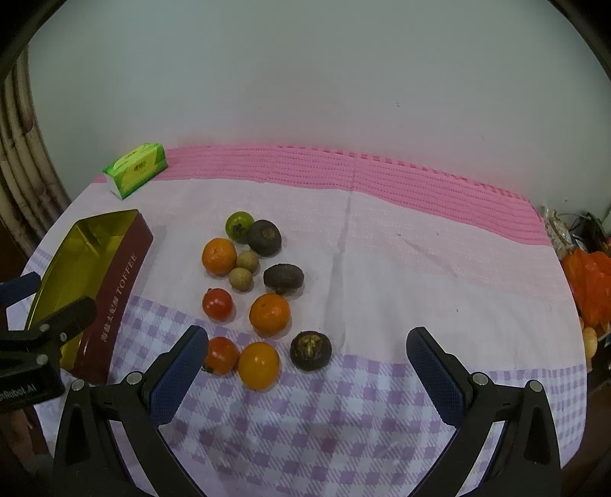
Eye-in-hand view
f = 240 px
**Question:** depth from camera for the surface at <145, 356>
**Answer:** Close to 18.9 centimeters.

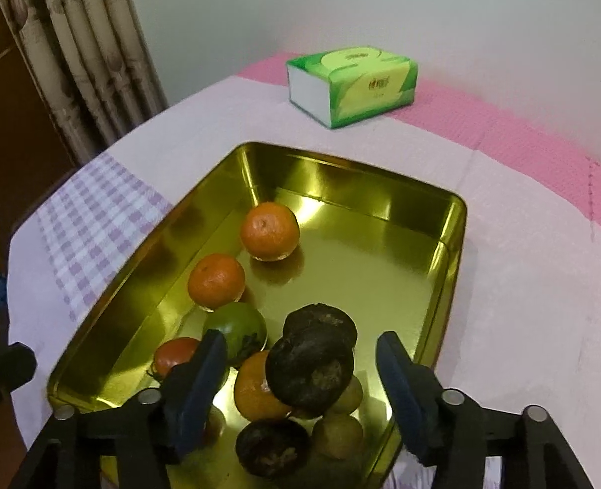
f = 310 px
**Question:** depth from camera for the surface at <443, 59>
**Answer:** Close to 35.9 centimeters.

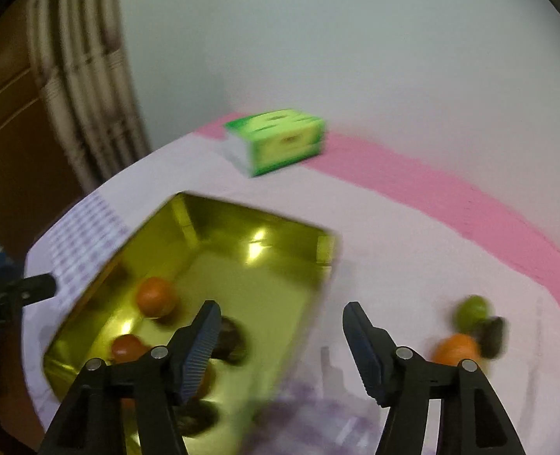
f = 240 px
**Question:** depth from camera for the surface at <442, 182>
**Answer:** Close to 32.8 centimeters.

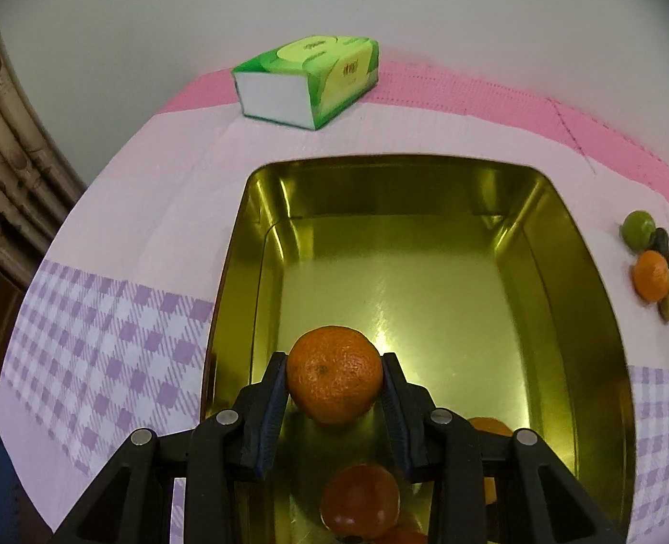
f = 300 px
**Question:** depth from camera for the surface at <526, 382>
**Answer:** Close to 12.5 centimeters.

